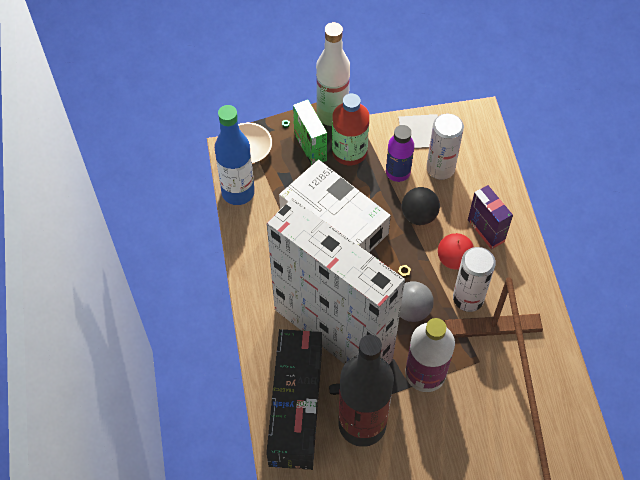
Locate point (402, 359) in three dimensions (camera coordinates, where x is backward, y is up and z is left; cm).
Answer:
(-162.5, -19.5, -13.5)

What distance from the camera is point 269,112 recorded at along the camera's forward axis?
302.0 cm

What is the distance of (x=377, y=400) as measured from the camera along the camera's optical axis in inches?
54.72

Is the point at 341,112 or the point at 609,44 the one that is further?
the point at 609,44

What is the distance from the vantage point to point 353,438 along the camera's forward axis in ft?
5.012

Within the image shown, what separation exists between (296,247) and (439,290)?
0.370 m

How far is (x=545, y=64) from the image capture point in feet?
10.211

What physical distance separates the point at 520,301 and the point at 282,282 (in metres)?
0.418

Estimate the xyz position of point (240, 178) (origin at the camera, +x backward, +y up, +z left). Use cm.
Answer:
(-170.6, 10.5, 13.6)

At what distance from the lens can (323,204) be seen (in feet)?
5.578

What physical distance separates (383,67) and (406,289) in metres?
1.614

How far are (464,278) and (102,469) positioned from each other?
640 mm

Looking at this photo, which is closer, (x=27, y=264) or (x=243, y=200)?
(x=27, y=264)

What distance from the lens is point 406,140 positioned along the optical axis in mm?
1705

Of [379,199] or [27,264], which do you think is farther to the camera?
[379,199]

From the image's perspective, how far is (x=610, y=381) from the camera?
2580 mm

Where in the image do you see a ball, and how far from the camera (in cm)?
(420, 206), 170.1 cm

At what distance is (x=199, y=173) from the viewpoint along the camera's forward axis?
9.543 feet

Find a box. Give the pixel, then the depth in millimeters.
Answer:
(490,217), 1671 millimeters
